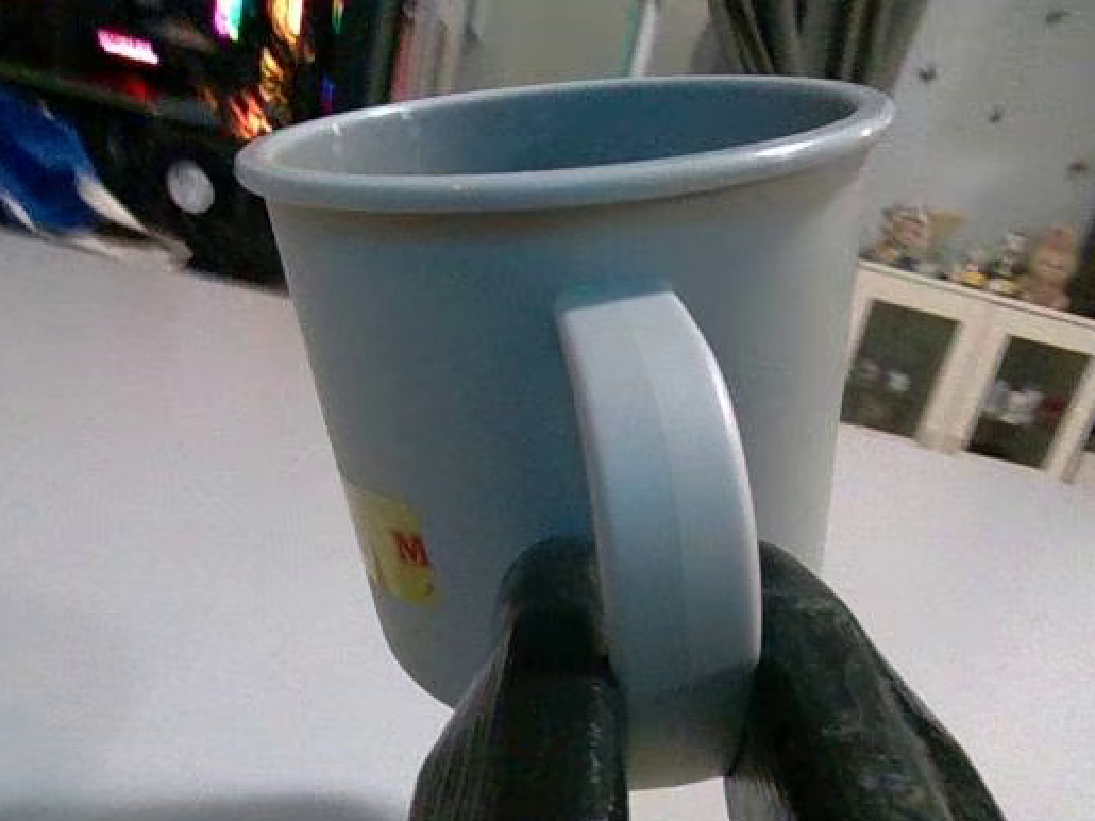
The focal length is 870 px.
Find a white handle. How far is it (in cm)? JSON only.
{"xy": [675, 522], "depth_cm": 6.6}
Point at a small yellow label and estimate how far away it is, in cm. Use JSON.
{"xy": [400, 568], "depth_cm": 12.4}
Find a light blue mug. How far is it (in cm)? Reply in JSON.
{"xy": [570, 292], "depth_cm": 8.7}
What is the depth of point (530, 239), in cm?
8.6
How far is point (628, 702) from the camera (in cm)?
6.9
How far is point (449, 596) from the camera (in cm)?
12.0
